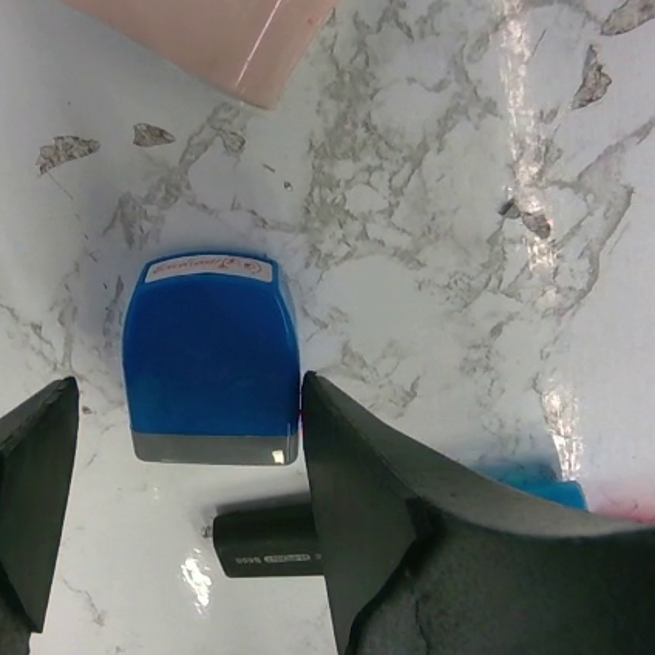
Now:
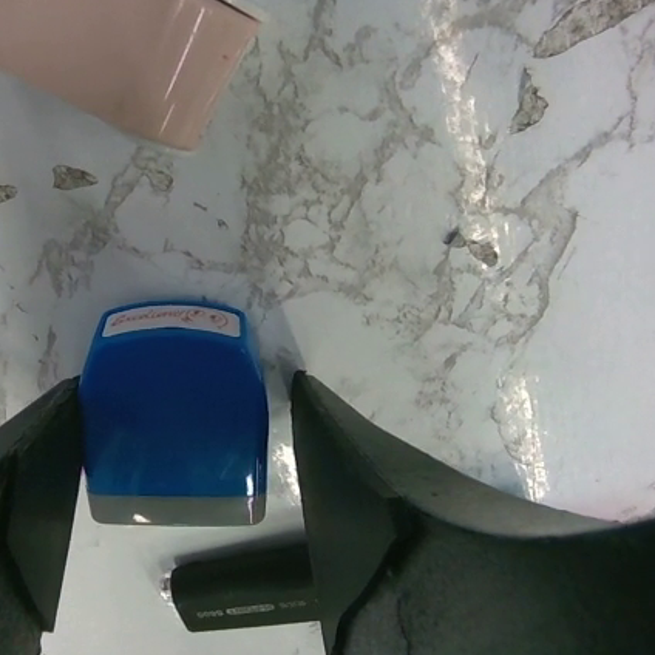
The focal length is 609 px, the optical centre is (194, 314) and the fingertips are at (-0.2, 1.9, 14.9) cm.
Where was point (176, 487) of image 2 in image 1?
[211, 426]
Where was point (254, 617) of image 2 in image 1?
[290, 566]
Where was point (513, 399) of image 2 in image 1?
[556, 370]
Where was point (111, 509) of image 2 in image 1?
[153, 447]
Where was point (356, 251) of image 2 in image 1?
[413, 217]
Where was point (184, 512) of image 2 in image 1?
[220, 451]
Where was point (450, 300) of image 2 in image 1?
[501, 269]
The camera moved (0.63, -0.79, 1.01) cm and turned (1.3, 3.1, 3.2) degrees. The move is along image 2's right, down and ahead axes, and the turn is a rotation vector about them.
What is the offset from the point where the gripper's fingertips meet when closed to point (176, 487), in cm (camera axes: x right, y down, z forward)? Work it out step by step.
Same point in image 1: (211, 426)
Lens distortion: small
Corrected for the turn = (211, 426) rotated by (-1.3, -3.1, -3.2) degrees = (185, 440)
Parallax in y = 440 − 487 = -47 px
Pixels from centre = 440 − 314 = 126 px
Depth = (focal length × move down − pixels from centre × move ahead) / parallax = (609 × (-0.79) − 126 × 1.01) / (-47) = (-481.11 − 127.26) / (-47) = -608.37 / (-47) = 12.9 cm
Right of the camera = (x − centre x) × depth / focal length = (176 − 194) × 12.9 / 609 = -0.4 cm
Down from the camera = (y − centre y) × depth / focal length = (487 − 314) × 12.9 / 609 = 3.7 cm
From the fingertips = (right, down, depth) − fingertips = (-0.4, 3.7, 12.9) − (-0.2, 1.9, 14.9) = (-0.2, 1.8, -2.0) cm
Is that point where the fingertips would close? maybe
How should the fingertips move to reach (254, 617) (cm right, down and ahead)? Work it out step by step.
Same point in image 1: (290, 566)
Lens distortion: small
Corrected for the turn = (290, 566) rotated by (-1.3, -3.1, -3.2) degrees = (272, 575)
Parallax in y = 575 − 617 = -42 px
Pixels from centre = 575 − 314 = 261 px
Depth = (focal length × move down − pixels from centre × move ahead) / parallax = (609 × (-0.79) − 261 × 1.01) / (-42) = (-481.11 − 263.61) / (-42) = -744.72 / (-42) = 17.7 cm
Right of the camera = (x − centre x) × depth / focal length = (254 − 194) × 17.7 / 609 = 1.7 cm
Down from the camera = (y − centre y) × depth / focal length = (617 − 314) × 17.7 / 609 = 8.8 cm
From the fingertips = (right, down, depth) − fingertips = (1.7, 8.8, 17.7) − (-0.2, 1.9, 14.9) = (1.9, 6.9, 2.8) cm
Is that point where the fingertips would close? no
